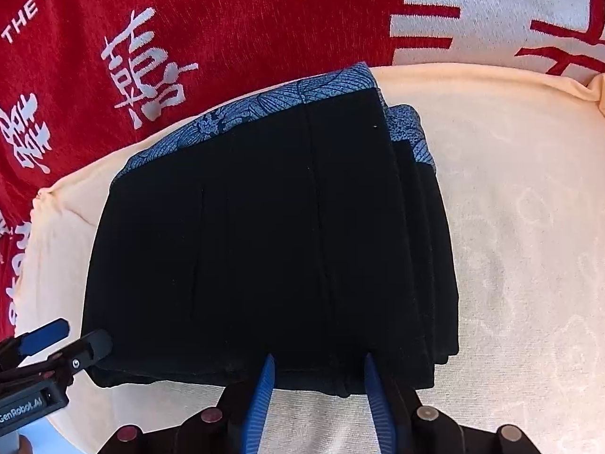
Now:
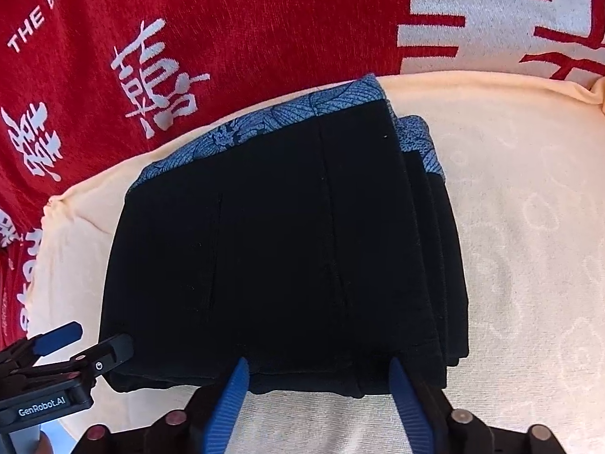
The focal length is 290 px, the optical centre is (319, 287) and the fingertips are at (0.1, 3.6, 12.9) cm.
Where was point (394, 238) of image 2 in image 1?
[381, 229]
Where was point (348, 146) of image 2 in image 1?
[335, 134]
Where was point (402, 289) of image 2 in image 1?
[389, 282]
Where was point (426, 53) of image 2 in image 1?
[419, 44]
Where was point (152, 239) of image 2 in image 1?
[134, 230]
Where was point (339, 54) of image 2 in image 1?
[329, 44]
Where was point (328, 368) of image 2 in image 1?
[316, 366]
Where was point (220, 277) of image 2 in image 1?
[200, 269]
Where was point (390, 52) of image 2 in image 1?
[383, 43]
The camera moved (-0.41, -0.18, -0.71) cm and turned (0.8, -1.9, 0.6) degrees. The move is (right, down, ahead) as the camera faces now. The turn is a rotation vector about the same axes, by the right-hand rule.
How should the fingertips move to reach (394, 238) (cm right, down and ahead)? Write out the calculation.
Match in image 1: (381, 229)
Lens distortion: small
With the camera's turn undone = (381, 229) rotated by (-0.8, 1.9, -0.6) degrees = (390, 232)
Parallax in y = 232 - 238 = -6 px, too small to triangulate
Depth by eye: about 13.4 cm
Right of the camera = (x - centre x) * depth / focal length = (394 - 319) * 13.4 / 290 = 3.5 cm
Down from the camera = (y - centre y) * depth / focal length = (238 - 287) * 13.4 / 290 = -2.3 cm
Offset = (right, down, depth) - fingertips = (3.5, -2.3, 13.4) - (0.1, 3.6, 12.9) = (3.4, -5.9, 0.5) cm
Between the fingers? no
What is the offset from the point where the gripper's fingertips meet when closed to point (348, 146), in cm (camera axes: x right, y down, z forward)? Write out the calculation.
Match in image 1: (335, 134)
Lens distortion: too large to triangulate
Depth by eye: about 15.1 cm
Right of the camera: about 1.7 cm
Down from the camera: about -8.0 cm
Offset = (right, down, depth) - fingertips = (1.7, -8.0, 15.1) - (0.1, 3.6, 12.9) = (1.6, -11.6, 2.2) cm
Between the fingers? no
